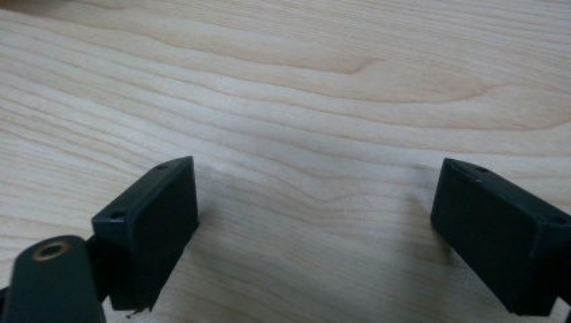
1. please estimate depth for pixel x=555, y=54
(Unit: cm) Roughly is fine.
14 centimetres
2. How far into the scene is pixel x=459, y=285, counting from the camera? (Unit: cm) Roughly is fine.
9 centimetres
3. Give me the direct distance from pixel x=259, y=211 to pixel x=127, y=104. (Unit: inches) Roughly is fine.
3 inches
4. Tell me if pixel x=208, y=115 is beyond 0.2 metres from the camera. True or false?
false
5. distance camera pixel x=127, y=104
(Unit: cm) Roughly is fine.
12 centimetres
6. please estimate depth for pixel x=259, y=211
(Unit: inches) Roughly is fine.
4 inches
